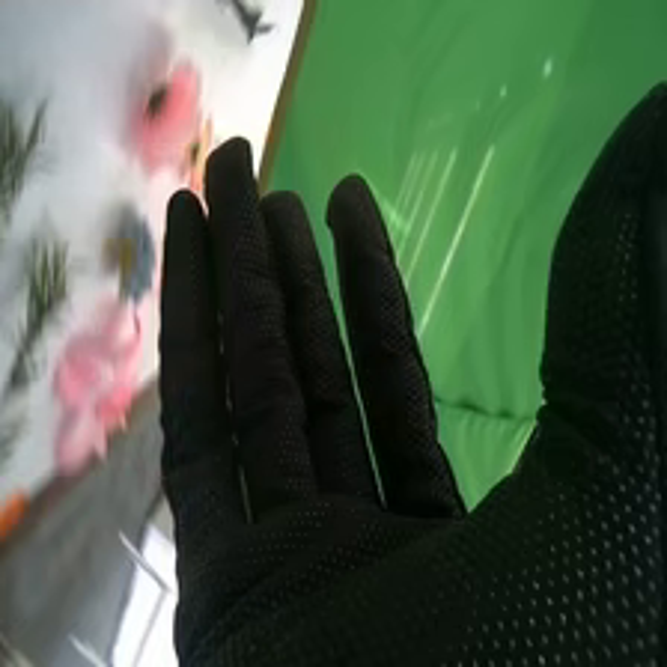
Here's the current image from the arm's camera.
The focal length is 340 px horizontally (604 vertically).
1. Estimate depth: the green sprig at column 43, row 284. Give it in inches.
6.9 in
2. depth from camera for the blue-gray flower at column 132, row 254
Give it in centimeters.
22.1 cm
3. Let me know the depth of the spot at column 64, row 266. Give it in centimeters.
18.5 cm
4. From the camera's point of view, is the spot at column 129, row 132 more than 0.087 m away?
Yes
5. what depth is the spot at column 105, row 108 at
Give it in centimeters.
17.8 cm
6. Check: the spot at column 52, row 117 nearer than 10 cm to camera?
No
